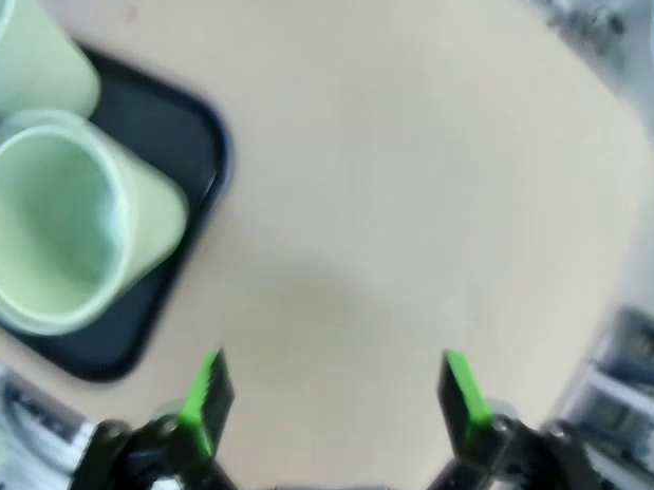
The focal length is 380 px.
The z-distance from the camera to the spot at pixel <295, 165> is 30 centimetres.
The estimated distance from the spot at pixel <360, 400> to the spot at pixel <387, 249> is 14 centimetres.
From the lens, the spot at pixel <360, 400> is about 33 centimetres away.
